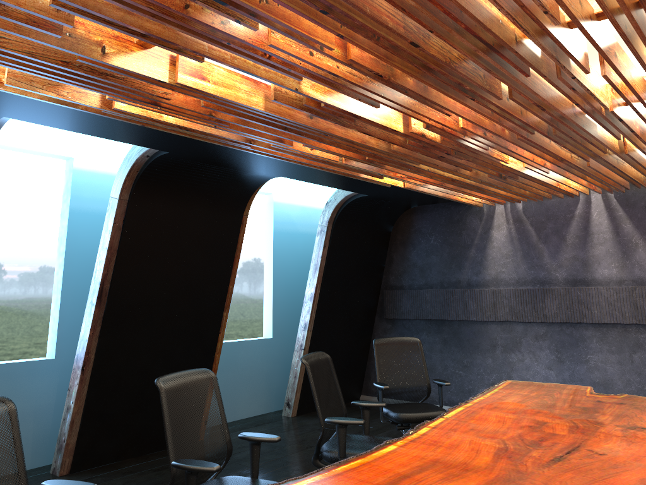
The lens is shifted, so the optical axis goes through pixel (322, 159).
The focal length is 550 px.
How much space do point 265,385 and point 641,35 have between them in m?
7.18

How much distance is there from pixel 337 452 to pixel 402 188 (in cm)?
381

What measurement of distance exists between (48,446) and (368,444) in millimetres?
3670

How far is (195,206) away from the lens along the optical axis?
623cm

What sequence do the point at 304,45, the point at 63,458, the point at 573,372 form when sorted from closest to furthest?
the point at 304,45
the point at 63,458
the point at 573,372

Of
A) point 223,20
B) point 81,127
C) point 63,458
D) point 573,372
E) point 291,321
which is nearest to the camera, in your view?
point 223,20

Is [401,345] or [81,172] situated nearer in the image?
[401,345]

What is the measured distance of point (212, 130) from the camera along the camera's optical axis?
4.30 m

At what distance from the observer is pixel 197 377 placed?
3644mm

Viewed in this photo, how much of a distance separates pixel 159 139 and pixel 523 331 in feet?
18.4

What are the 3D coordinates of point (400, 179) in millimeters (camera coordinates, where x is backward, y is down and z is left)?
(-6070, 215, -848)

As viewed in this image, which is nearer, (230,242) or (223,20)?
(223,20)

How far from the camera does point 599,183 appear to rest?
6.66 m

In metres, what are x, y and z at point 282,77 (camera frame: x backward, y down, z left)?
(-3.32, -0.49, 0.24)

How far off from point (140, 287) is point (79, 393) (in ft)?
3.73

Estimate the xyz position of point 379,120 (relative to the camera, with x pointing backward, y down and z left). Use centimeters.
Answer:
(-409, -29, -42)

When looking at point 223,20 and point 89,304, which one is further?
point 89,304

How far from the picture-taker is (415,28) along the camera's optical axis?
280 centimetres

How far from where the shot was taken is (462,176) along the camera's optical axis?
236 inches

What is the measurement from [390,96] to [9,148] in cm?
459

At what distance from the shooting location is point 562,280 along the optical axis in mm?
7395

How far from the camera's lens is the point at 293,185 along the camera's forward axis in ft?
30.8

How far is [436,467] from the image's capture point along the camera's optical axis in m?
2.86
